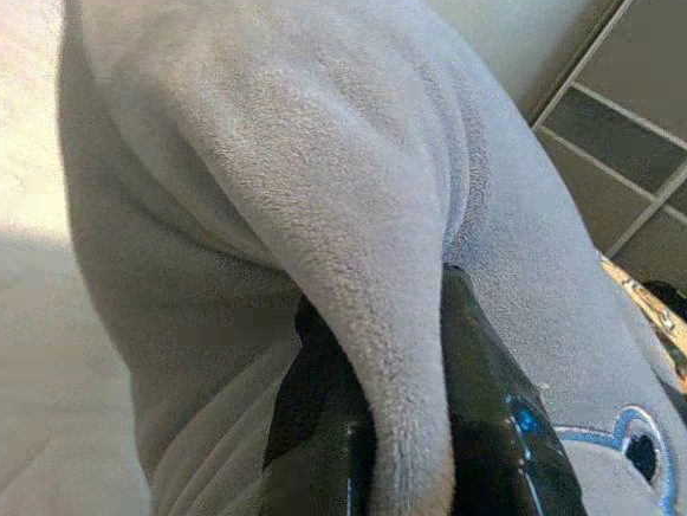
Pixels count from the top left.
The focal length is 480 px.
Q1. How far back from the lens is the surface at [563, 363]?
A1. around 100 mm

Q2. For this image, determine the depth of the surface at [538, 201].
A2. around 114 mm

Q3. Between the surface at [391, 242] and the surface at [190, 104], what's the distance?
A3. around 38 mm

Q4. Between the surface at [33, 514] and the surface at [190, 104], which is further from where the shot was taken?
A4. the surface at [33, 514]

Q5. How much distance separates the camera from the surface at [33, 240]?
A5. around 398 mm

